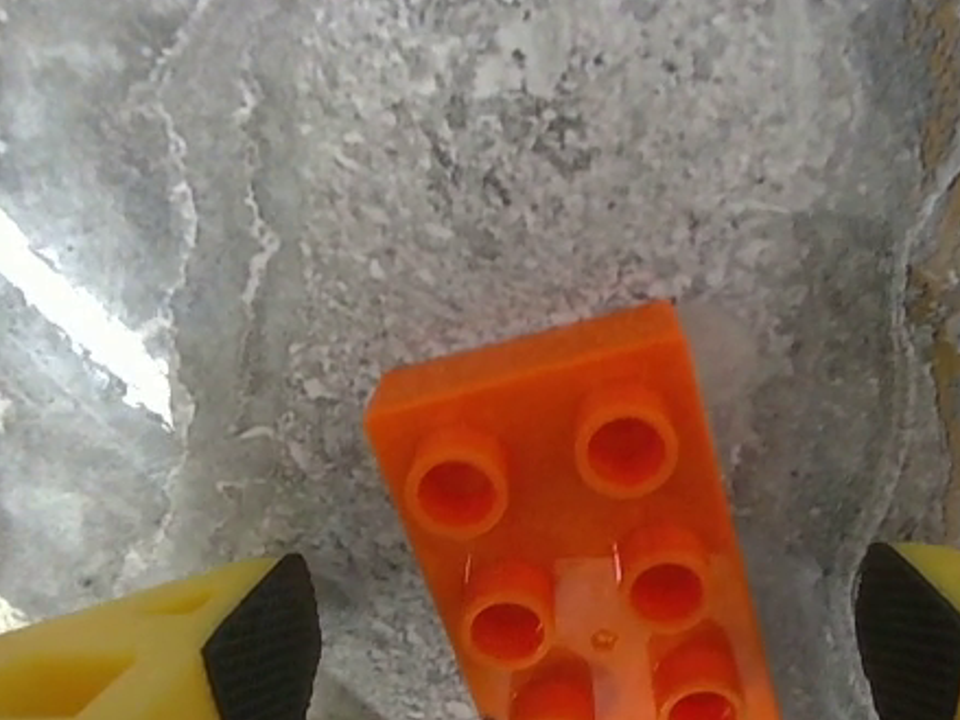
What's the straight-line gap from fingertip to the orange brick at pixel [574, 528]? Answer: Looks like 1.4 centimetres.
